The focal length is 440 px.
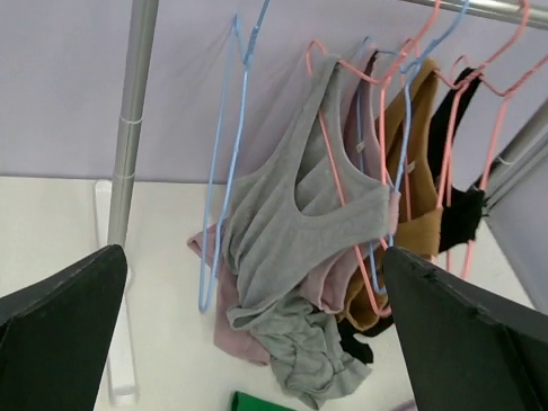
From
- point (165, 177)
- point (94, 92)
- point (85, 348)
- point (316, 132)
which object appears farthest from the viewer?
point (165, 177)

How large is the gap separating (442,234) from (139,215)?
494 millimetres

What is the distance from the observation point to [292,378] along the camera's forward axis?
64.3 cm

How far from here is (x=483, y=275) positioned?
90.6cm

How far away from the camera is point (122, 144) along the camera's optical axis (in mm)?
439

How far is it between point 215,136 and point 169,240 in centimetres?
19.4

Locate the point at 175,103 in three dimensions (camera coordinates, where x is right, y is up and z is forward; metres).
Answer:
(-0.153, 0.159, 0.675)

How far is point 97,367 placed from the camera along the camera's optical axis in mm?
122

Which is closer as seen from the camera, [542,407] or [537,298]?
[542,407]

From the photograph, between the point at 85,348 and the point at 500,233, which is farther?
the point at 500,233

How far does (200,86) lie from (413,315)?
1.949 ft

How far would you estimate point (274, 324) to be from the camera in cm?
64.9

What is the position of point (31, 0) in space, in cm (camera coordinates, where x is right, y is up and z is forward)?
(-28.8, 24.4, 50.6)

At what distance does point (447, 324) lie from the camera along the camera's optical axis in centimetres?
10.2

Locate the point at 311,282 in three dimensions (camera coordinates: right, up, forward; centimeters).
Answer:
(4.8, -9.9, 56.9)

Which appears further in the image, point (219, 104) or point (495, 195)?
point (495, 195)

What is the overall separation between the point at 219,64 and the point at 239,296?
1.182 feet

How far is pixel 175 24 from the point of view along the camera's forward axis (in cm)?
56.8

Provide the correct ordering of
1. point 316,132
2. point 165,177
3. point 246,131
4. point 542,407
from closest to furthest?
point 542,407 → point 316,132 → point 246,131 → point 165,177

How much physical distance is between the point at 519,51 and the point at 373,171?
0.427 metres

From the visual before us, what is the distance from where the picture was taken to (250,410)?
58.9 cm

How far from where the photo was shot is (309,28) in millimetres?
616

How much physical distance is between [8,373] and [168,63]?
0.594 metres
